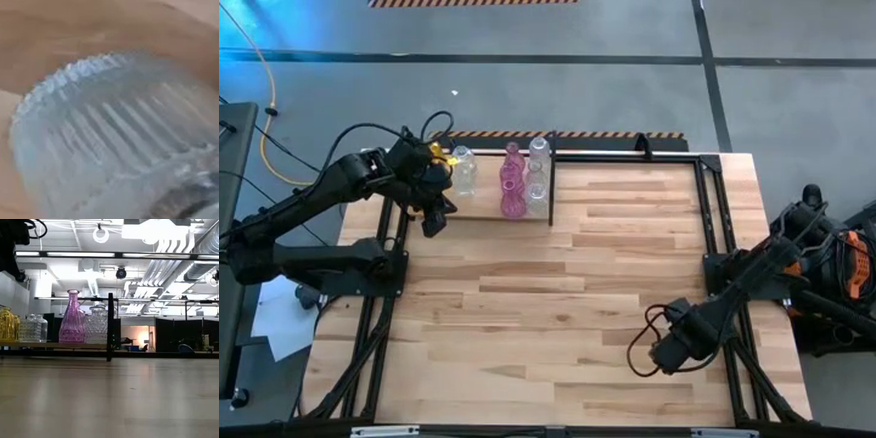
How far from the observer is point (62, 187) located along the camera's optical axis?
0.12m

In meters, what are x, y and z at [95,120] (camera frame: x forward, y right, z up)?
(0.134, -0.004, -0.003)

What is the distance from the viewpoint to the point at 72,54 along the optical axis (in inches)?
6.27

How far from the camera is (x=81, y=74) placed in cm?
15.6

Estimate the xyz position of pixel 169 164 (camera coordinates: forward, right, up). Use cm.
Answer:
(11.1, 1.4, -1.3)

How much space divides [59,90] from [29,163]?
1.05 inches

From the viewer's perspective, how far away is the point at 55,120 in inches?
5.68

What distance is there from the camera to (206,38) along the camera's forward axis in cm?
17.5

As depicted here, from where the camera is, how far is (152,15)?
164 millimetres

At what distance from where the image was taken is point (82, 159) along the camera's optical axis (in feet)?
0.41

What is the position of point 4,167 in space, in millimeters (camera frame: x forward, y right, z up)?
(168, -39, -22)

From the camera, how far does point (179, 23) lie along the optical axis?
0.553 feet

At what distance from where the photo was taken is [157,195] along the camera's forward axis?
0.368 ft
